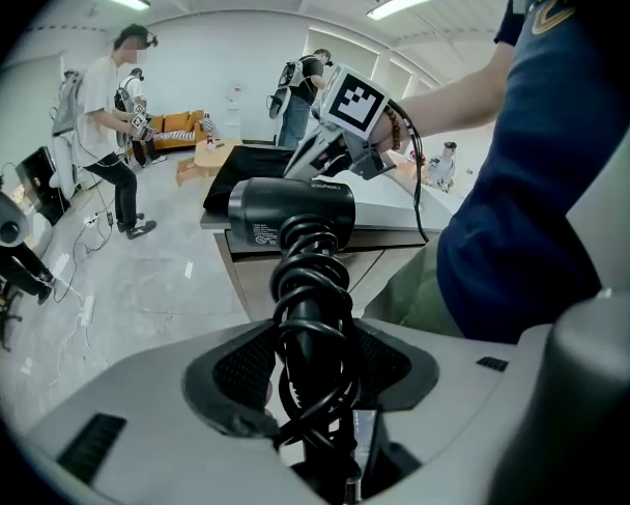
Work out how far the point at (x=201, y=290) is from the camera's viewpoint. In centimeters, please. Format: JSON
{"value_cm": 83.8}

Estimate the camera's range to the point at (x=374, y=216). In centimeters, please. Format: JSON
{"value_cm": 32.7}

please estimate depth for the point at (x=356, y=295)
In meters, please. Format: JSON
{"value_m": 0.631}

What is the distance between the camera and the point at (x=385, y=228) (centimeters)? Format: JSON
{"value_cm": 32.2}

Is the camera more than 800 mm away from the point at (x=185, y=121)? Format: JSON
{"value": true}

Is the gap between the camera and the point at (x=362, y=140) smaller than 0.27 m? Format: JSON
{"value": true}

